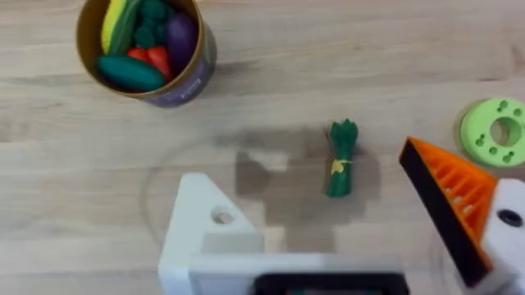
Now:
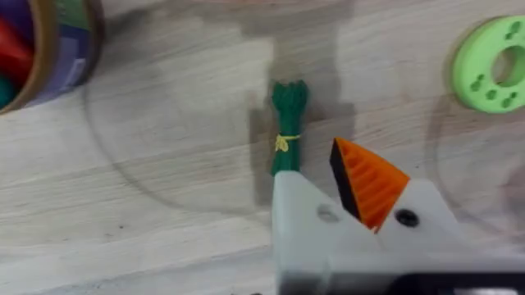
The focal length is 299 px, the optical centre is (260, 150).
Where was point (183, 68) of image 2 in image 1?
[259, 102]
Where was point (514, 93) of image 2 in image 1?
[512, 152]
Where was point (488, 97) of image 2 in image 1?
[491, 152]
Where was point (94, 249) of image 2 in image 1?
[156, 233]
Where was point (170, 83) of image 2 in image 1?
[247, 111]
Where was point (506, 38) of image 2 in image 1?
[498, 110]
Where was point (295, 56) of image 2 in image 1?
[341, 106]
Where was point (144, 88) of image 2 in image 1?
[228, 112]
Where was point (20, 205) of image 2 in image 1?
[110, 185]
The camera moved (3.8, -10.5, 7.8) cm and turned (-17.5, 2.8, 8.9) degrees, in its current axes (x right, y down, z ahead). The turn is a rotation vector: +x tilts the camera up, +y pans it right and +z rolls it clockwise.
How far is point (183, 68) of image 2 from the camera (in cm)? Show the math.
In image 1: (259, 102)
Lens distortion: small
With the camera's turn undone = (259, 102) rotated by (17.5, -2.8, -8.9) degrees = (228, 2)
Parallax in y = 2 − 68 = -66 px
Pixels from centre = 2 − 150 = -148 px
Depth = (focal length × move down − pixels from centre × move ahead) / parallax = (299 × (-10.5) − (-148) × 7.8) / (-66) = (-3139.5 − (-1154.4)) / (-66) = -1985.1 / (-66) = 30.1 cm
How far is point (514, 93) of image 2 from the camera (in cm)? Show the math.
In image 1: (512, 152)
Lens distortion: small
With the camera's turn undone = (512, 152) rotated by (17.5, -2.8, -8.9) degrees = (493, 20)
Parallax in y = 20 − 93 = -73 px
Pixels from centre = 20 − 150 = -130 px
Depth = (focal length × move down − pixels from centre × move ahead) / parallax = (299 × (-10.5) − (-130) × 7.8) / (-73) = (-3139.5 − (-1014)) / (-73) = -2125.5 / (-73) = 29.1 cm
